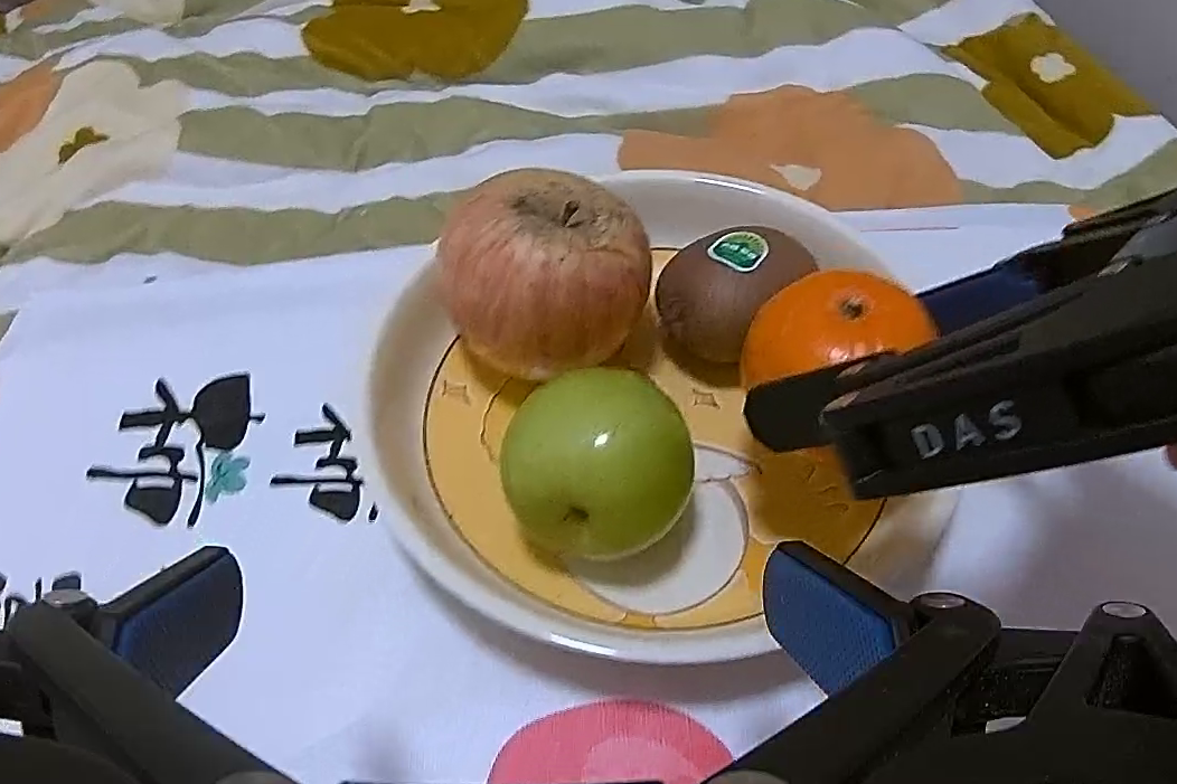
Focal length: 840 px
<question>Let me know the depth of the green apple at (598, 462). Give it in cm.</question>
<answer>21.7 centimeters, roughly.</answer>
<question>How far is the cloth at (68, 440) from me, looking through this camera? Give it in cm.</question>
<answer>The depth is 30.7 centimeters.</answer>
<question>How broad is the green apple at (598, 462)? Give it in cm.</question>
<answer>About 5.4 centimeters across.</answer>
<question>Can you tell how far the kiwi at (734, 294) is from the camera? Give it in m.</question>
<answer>Looks like 0.266 meters.</answer>
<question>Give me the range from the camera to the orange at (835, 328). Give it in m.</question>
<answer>I'd estimate 0.205 meters.</answer>
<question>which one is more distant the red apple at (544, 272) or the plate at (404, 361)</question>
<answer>I'd go with the plate.</answer>
